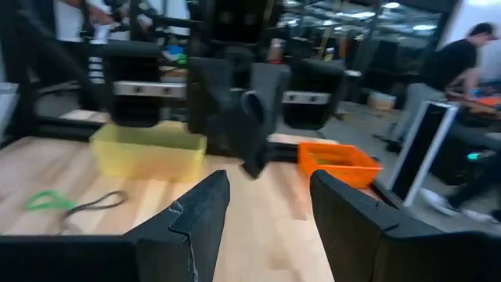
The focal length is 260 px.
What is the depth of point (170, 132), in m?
0.547
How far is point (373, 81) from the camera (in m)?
4.737
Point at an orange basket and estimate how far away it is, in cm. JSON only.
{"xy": [341, 160], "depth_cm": 62.0}
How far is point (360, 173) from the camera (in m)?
0.518
